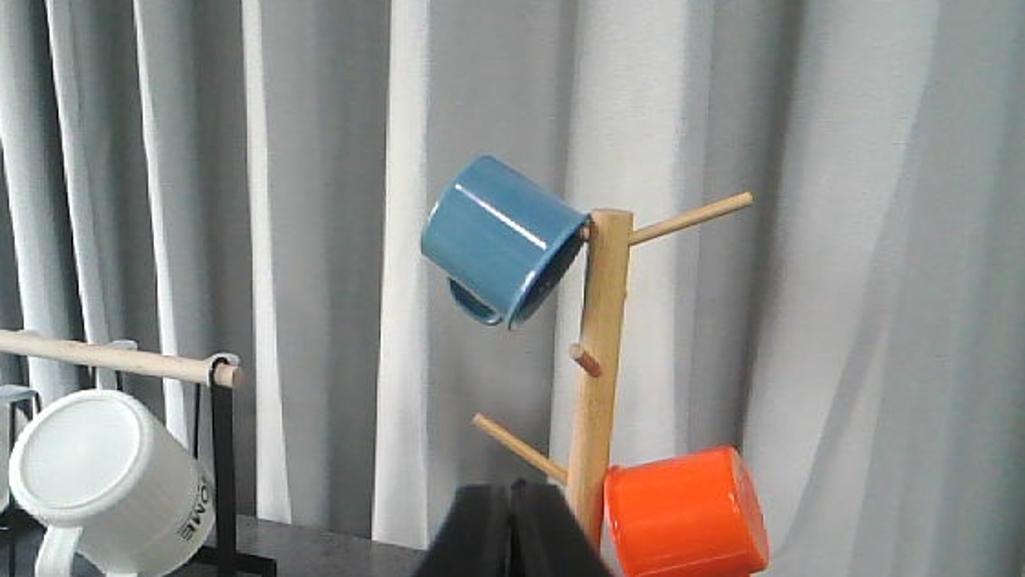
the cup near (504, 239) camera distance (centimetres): 46.0
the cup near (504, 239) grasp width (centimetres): 7.5
